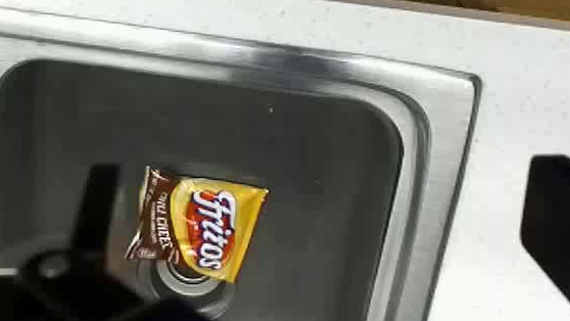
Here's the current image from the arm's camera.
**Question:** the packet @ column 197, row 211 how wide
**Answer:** About 4.9 in.

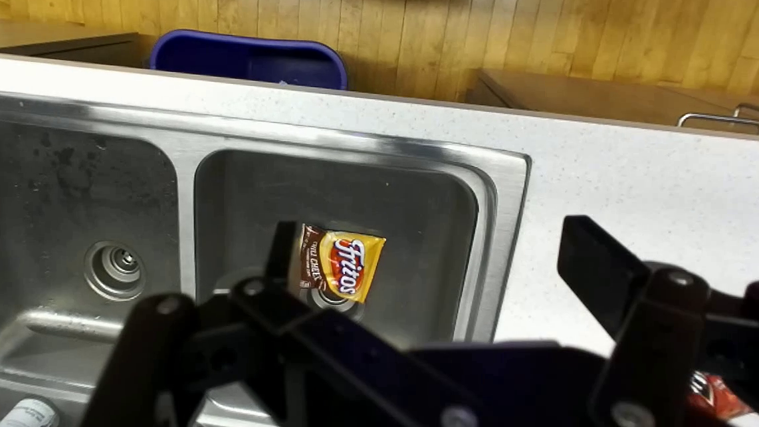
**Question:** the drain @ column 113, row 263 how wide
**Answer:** About 3.8 in.

